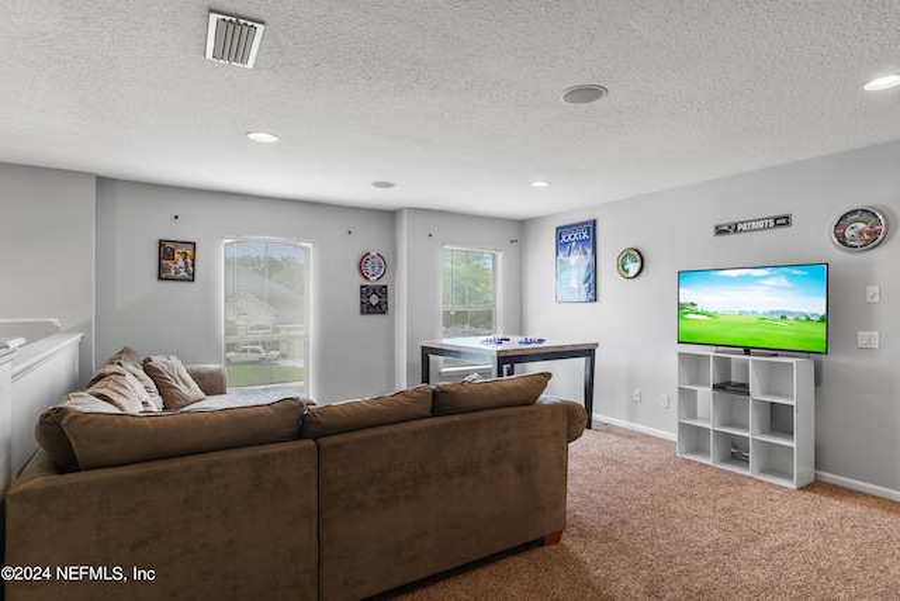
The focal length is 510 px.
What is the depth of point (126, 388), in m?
2.883
